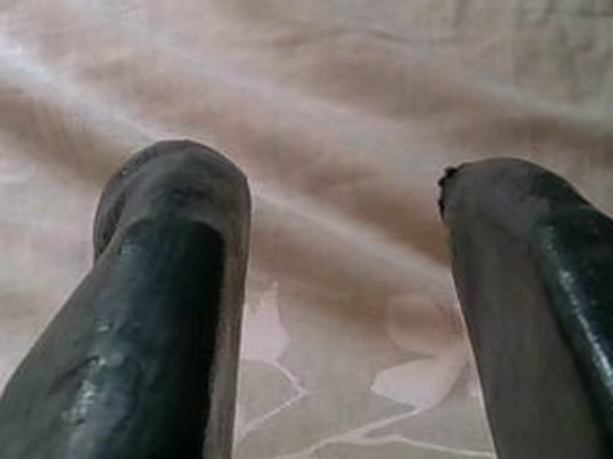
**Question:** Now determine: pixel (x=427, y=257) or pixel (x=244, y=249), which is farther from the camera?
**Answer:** Pixel (x=427, y=257)

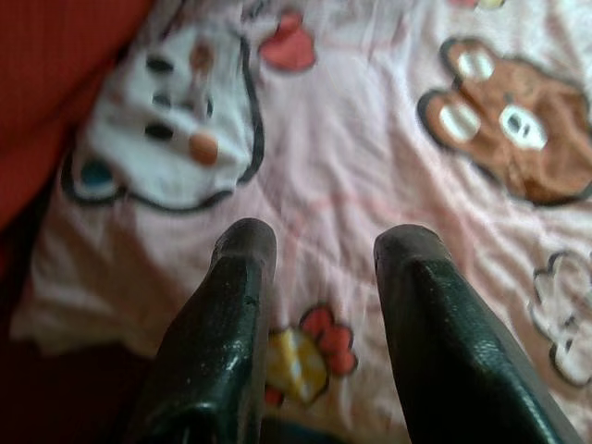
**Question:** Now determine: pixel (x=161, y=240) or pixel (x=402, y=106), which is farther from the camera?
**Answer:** Pixel (x=402, y=106)

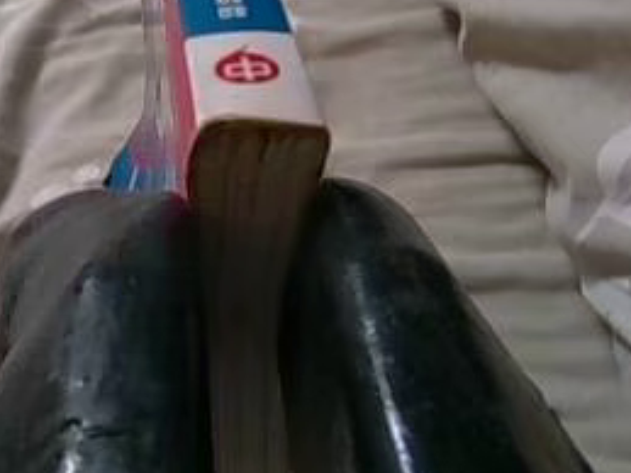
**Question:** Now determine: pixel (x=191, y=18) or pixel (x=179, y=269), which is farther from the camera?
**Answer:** Pixel (x=191, y=18)

